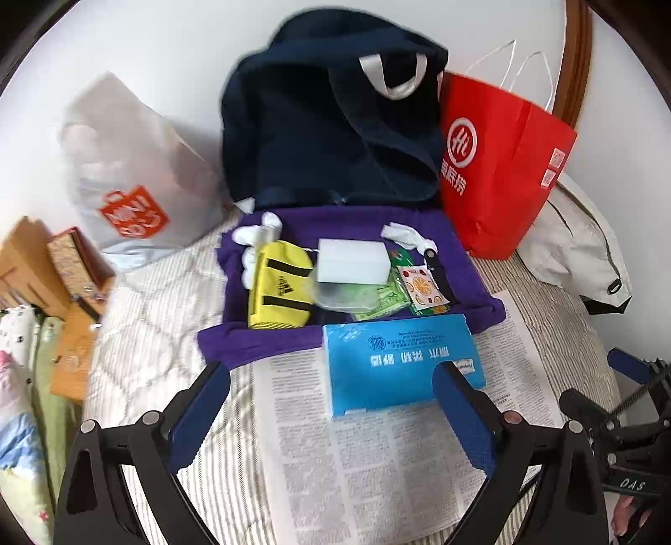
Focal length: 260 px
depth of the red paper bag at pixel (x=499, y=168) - 27 centimetres.
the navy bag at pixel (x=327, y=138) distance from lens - 38 centimetres.
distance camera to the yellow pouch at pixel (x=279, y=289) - 28 centimetres.
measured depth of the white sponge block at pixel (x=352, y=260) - 28 centimetres.
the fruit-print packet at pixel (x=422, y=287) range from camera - 32 centimetres.
